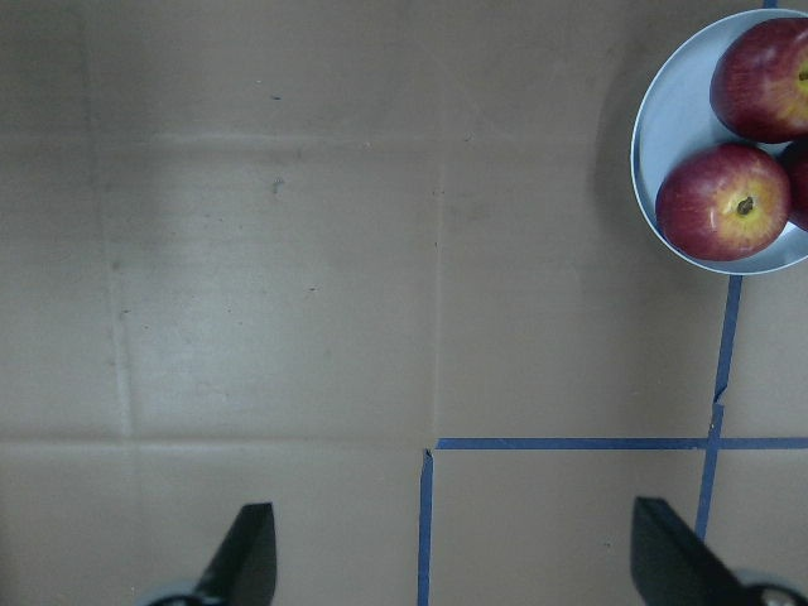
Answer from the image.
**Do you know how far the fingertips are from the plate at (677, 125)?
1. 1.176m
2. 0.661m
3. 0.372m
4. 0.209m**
3. 0.372m

